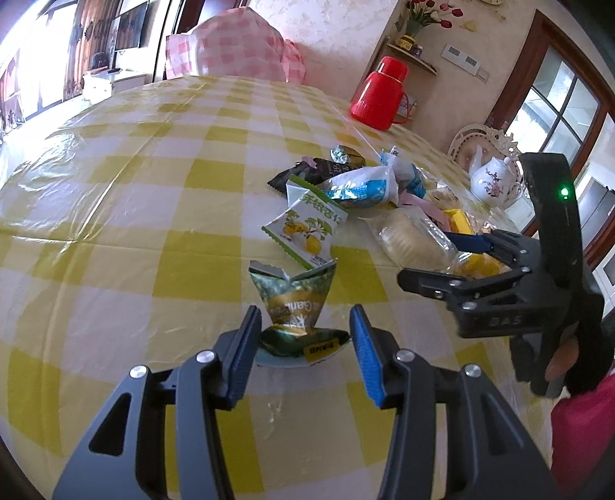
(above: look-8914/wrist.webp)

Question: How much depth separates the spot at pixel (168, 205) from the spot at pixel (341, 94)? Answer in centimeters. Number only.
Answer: 93.4

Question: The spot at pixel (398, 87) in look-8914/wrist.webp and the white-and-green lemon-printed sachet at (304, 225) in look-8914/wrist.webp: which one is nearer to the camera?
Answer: white-and-green lemon-printed sachet at (304, 225) in look-8914/wrist.webp

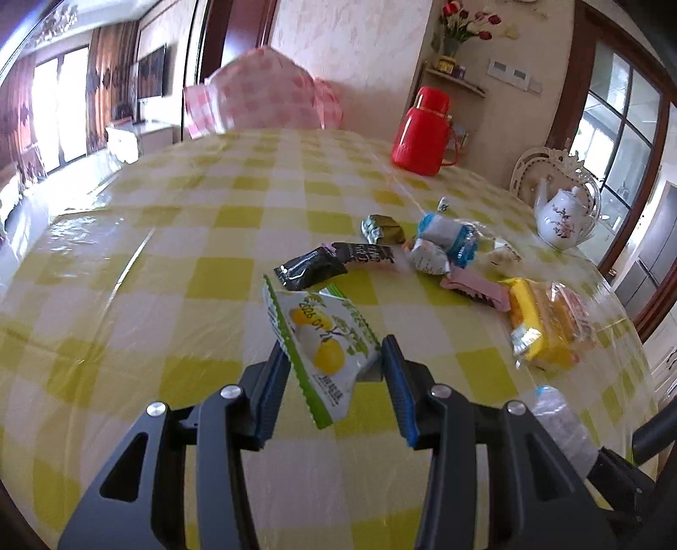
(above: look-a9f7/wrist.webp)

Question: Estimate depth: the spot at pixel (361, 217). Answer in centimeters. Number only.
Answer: 35.1

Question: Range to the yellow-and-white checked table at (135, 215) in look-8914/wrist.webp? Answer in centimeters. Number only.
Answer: 14.8

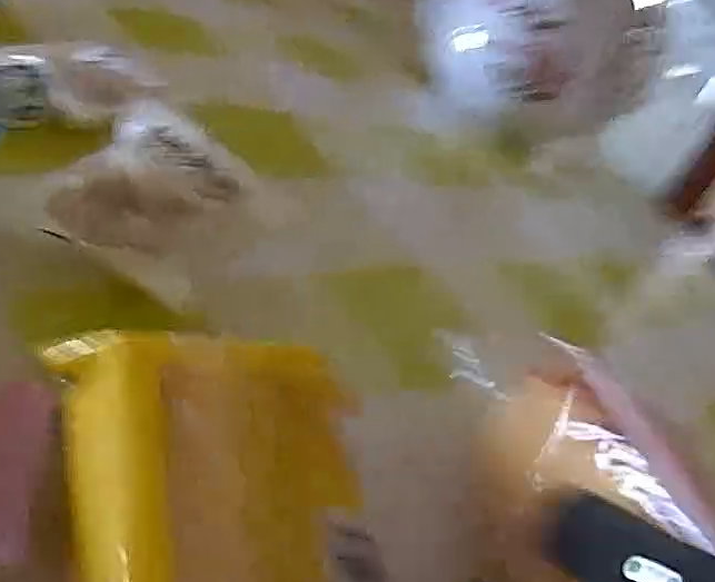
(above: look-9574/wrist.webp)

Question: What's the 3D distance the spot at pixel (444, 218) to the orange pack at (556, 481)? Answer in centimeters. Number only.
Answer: 18.3

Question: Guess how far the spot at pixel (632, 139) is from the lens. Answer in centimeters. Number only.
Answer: 167.8

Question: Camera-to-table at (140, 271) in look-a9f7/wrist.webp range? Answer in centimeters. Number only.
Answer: 19.6

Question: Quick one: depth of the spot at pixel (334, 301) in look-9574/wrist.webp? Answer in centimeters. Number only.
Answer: 23.2

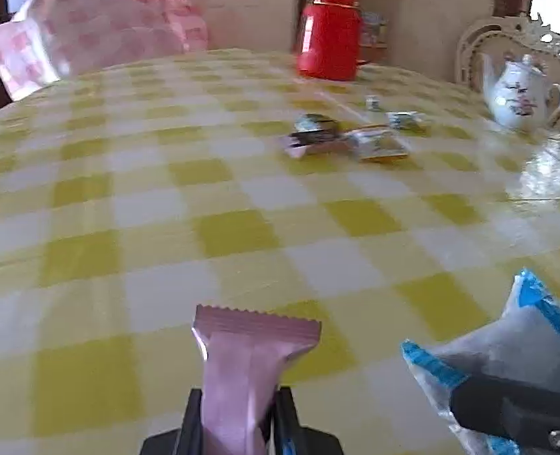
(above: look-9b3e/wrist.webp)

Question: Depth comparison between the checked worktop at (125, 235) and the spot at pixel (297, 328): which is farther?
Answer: checked worktop at (125, 235)

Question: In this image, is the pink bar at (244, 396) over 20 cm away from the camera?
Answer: no

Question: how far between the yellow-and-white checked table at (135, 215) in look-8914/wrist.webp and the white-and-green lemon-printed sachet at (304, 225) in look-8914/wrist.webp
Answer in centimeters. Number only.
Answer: 13.4

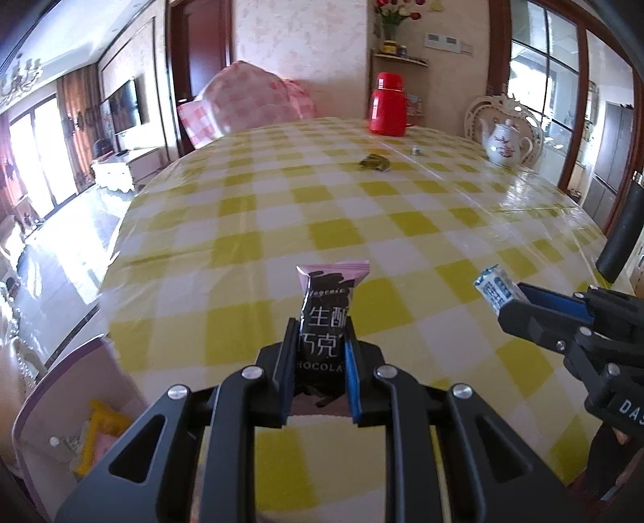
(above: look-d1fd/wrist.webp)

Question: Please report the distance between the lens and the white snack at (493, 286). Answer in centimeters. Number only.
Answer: 10.9

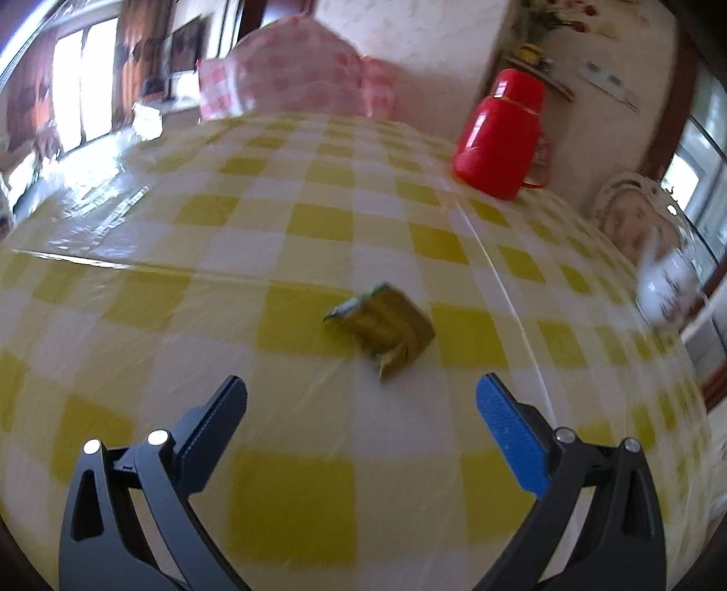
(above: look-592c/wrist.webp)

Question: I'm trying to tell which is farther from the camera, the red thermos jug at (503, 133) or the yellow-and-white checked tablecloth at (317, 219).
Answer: red thermos jug

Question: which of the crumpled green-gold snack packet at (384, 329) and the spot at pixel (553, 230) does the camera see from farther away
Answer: spot at pixel (553, 230)

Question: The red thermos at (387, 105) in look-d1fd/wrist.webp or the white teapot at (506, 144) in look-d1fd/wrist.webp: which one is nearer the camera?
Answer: white teapot

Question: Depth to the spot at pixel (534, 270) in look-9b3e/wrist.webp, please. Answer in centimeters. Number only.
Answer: 31.5

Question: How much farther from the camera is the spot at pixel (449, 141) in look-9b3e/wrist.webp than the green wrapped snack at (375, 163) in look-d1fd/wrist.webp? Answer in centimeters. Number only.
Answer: 12.7

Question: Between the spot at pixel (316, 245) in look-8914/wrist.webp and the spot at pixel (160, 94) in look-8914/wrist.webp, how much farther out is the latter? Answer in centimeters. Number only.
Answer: 18.4

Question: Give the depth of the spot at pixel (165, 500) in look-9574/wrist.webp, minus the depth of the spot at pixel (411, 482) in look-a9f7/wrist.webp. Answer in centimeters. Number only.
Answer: -2.2

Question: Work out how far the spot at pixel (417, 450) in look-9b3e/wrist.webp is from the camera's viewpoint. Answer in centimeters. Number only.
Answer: 16.6

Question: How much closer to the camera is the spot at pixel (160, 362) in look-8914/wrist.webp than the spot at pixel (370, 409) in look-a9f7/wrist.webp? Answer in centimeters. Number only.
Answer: 5.8

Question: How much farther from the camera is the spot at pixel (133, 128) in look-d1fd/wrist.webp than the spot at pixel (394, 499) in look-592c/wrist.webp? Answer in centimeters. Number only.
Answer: 220.6

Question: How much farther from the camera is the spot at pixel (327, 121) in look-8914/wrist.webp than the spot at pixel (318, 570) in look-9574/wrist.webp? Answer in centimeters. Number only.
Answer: 38.1

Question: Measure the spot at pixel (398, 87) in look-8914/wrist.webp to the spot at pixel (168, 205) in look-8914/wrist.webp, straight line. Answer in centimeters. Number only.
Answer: 67.7

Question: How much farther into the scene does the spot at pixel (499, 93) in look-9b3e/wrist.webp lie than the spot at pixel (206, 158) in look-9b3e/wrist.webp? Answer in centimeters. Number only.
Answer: 32.6

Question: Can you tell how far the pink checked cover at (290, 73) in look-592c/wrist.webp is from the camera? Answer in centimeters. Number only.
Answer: 70.9

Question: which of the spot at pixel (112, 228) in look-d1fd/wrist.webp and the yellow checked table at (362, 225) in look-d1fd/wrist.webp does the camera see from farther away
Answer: spot at pixel (112, 228) in look-d1fd/wrist.webp

